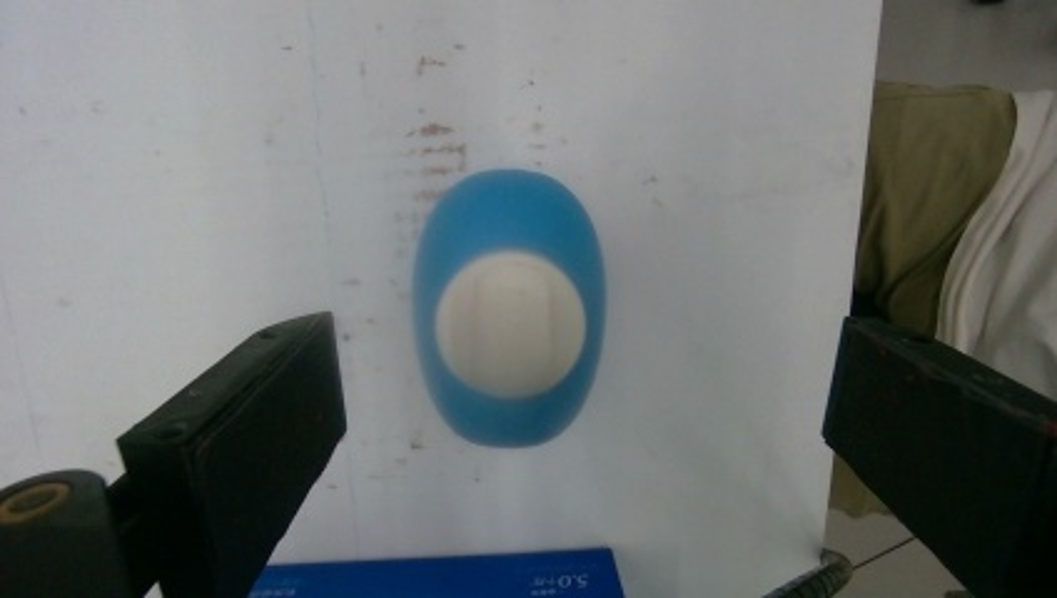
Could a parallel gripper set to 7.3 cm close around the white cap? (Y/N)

Y.

